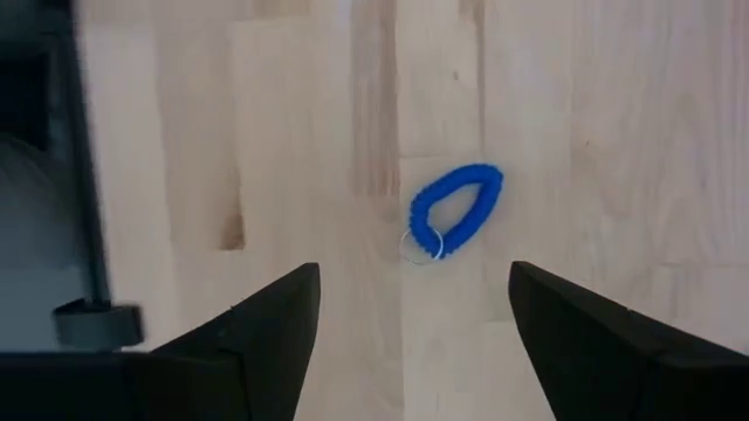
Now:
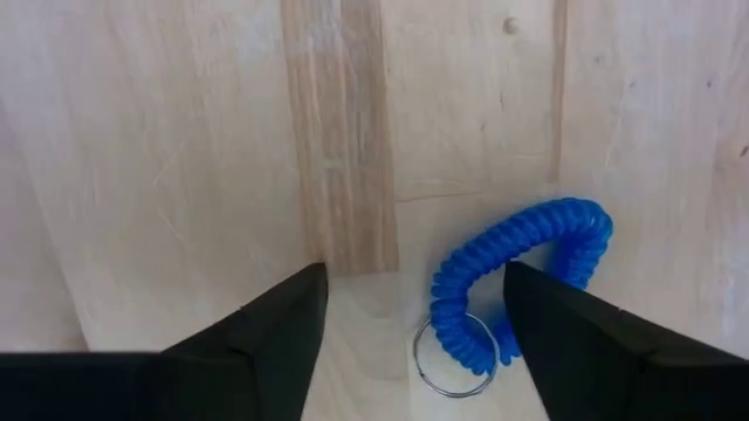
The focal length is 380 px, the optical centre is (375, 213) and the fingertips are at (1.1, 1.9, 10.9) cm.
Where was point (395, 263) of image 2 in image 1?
[397, 191]
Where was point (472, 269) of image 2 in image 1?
[431, 198]
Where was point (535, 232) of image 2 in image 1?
[463, 179]
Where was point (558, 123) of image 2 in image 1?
[482, 123]
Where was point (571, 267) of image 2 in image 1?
[482, 198]
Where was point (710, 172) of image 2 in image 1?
[569, 154]
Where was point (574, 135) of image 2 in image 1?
[491, 129]
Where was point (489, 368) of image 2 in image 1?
[437, 252]
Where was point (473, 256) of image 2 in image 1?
[432, 191]
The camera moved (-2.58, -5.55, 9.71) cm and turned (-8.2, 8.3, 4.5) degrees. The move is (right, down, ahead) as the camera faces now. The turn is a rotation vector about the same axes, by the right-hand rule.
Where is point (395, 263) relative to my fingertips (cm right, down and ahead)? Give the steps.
Match in image 1: (397, 191)
Lens distortion: small
Without the rotation = (397, 191) rotated by (8.2, -8.3, -4.5) degrees = (338, 136)
Shift in y = 136 − 263 = -127 px
Pixels from centre = 136 − 213 = -77 px
Depth = (focal length × move down − pixels from centre × move ahead) ÷ shift = (380 × (-5.55) − (-77) × 9.71) ÷ (-127) = (-2109 − (-747.67)) ÷ (-127) = -1361.33 ÷ (-127) = 10.7 cm
Right of the camera = (x − centre x) × depth ÷ focal length = (395 − 375) × 10.7 ÷ 380 = 0.6 cm
Down from the camera = (y − centre y) × depth ÷ focal length = (263 − 213) × 10.7 ÷ 380 = 1.4 cm
Offset = (right, down, depth) − fingertips = (0.6, 1.4, 10.7) − (1.1, 1.9, 10.9) = (-0.5, -0.5, -0.2) cm
Is that point where the fingertips would close? yes
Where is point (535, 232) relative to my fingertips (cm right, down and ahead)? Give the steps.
Match in image 1: (463, 179)
Lens distortion: small
Without the rotation = (463, 179) rotated by (8.2, -8.3, -4.5) degrees = (403, 120)
Shift in x = 403 − 535 = -132 px
Pixels from centre = 403 − 375 = 28 px
Depth = (focal length × move right − pixels from centre × move ahead) ÷ shift = (380 × (-2.58) − 28 × 9.71) ÷ (-132) = (-980.4 − 271.88) ÷ (-132) = -1252.28 ÷ (-132) = 9.5 cm
Right of the camera = (x − centre x) × depth ÷ focal length = (535 − 375) × 9.5 ÷ 380 = 4.0 cm
Down from the camera = (y − centre y) × depth ÷ focal length = (232 − 213) × 9.5 ÷ 380 = 0.5 cm
Offset = (right, down, depth) − fingertips = (4.0, 0.5, 9.5) − (1.1, 1.9, 10.9) = (2.9, -1.4, -1.4) cm
Is that point where the fingertips would close? maybe
